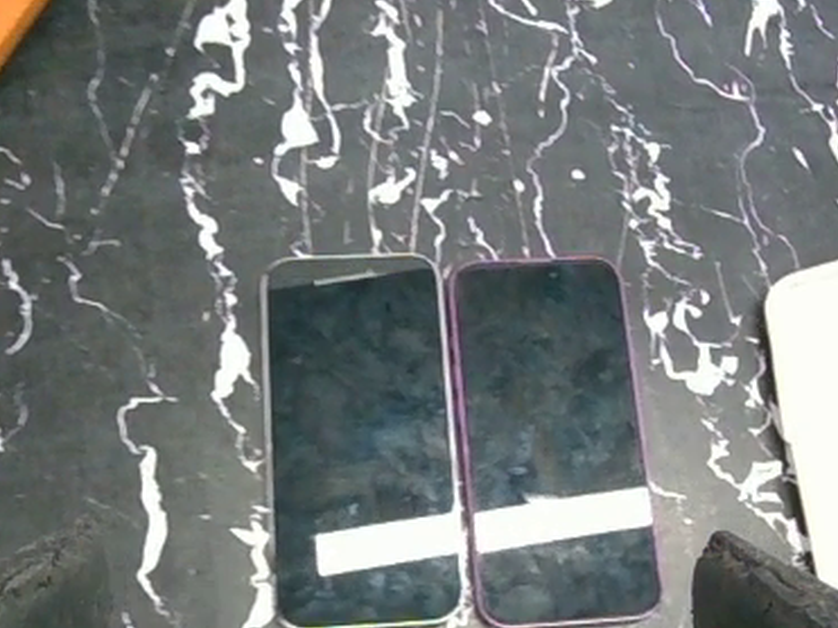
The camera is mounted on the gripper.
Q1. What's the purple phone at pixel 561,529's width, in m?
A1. roughly 0.072 meters

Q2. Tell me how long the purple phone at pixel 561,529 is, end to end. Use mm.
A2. roughly 147 millimeters

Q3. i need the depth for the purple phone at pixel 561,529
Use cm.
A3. roughly 37.6 centimeters

